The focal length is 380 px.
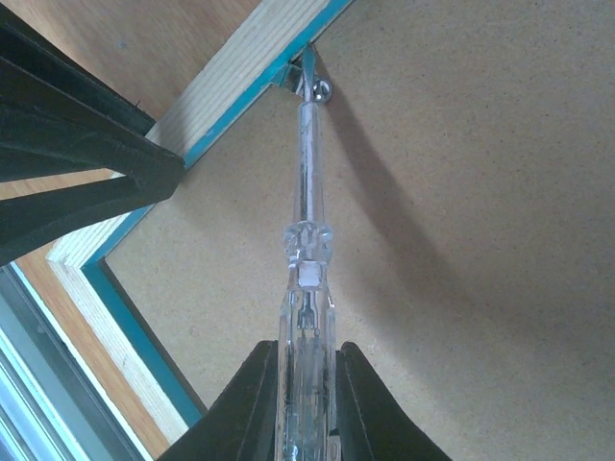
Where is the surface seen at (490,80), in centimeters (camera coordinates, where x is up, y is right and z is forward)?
(4.2, 5.3, 10.7)

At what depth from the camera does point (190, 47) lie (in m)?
0.137

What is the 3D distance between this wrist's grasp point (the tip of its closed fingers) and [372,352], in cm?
4.6

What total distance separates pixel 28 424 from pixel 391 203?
239 millimetres

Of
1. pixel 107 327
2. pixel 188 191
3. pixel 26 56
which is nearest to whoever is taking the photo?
pixel 26 56

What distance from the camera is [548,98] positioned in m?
0.103

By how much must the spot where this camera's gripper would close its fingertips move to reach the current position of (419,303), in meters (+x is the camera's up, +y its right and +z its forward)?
(0.009, 0.037, 0.029)

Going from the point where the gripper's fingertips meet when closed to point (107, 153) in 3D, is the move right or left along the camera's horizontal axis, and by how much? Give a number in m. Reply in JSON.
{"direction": "left", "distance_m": 0.052}

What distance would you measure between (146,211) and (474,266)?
126 mm

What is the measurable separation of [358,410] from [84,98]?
11.4 cm

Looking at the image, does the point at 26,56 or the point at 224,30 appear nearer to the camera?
the point at 26,56

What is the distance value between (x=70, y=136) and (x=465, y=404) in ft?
0.454

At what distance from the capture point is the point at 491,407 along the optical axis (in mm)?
122

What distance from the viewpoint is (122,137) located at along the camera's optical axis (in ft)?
0.332

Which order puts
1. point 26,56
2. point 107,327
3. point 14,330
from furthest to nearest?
1. point 14,330
2. point 107,327
3. point 26,56

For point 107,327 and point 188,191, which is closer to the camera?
point 188,191

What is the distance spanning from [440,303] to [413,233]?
0.025m

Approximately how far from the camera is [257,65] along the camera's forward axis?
0.118m

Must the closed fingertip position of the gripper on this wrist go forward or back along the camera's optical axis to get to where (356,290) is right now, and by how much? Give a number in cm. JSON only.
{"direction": "forward", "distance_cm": 3.6}

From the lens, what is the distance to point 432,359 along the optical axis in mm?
126

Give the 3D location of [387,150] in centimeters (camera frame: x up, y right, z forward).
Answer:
(2.5, 2.6, 12.0)

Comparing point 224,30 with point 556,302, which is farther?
point 224,30

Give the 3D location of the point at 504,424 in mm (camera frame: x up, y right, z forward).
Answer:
(-64, 65, 121)

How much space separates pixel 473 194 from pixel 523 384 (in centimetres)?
6.2

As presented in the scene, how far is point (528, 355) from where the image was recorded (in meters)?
0.116

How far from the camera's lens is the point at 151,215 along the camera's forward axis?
156 mm

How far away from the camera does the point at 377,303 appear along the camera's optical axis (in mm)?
130
